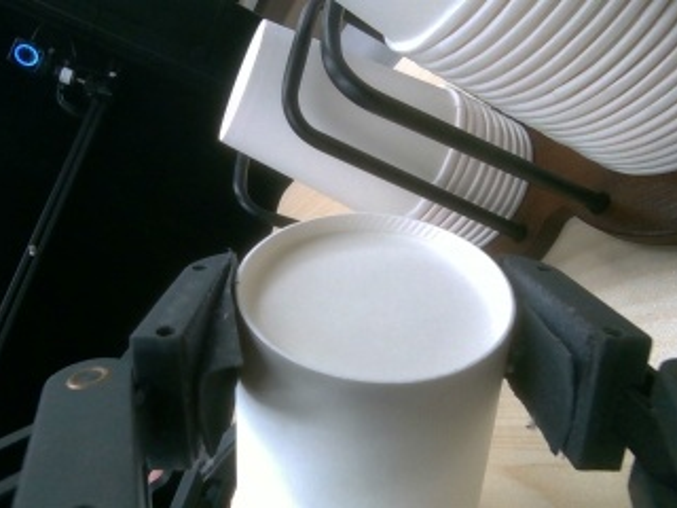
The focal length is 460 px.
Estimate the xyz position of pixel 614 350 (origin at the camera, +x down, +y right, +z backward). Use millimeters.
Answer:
(14, 40, -68)

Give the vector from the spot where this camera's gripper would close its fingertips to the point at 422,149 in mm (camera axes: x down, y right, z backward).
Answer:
(-50, 30, -81)

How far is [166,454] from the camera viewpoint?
0.227ft

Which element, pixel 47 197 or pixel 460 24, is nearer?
pixel 460 24

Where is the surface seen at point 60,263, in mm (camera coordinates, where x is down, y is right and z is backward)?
(26, -752, -1212)

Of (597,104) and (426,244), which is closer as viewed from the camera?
(426,244)

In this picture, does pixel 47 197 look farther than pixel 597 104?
Yes

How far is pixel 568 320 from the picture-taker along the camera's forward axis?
77mm

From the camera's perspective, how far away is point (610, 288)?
0.176 metres

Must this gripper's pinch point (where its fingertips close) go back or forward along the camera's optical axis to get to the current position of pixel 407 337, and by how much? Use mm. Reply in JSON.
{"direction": "back", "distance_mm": 31}

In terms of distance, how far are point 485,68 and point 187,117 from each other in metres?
1.480

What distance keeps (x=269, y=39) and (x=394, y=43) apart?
0.199 ft

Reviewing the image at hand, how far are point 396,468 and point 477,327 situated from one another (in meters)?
0.028

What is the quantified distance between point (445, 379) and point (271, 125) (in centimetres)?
13.5

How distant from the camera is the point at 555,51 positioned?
0.117 metres

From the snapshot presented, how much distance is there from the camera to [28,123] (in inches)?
50.51

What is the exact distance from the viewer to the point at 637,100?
0.422 feet

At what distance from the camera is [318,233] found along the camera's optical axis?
0.108 meters

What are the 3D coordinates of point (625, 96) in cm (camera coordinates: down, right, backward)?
(-4.3, 7.8, -12.8)

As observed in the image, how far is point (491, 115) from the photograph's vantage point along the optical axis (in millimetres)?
215

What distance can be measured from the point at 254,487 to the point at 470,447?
44 millimetres

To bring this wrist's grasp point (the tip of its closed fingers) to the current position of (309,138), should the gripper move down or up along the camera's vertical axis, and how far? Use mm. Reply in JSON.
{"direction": "up", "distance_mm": 49}

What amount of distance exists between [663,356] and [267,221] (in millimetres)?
167

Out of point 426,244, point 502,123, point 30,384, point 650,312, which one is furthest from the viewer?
point 30,384

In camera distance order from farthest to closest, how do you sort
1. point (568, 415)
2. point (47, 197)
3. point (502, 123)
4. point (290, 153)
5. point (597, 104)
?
point (47, 197) > point (502, 123) > point (290, 153) > point (597, 104) > point (568, 415)

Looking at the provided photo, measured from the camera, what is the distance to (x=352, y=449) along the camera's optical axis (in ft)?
0.252

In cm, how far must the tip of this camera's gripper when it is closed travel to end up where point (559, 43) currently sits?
7.7
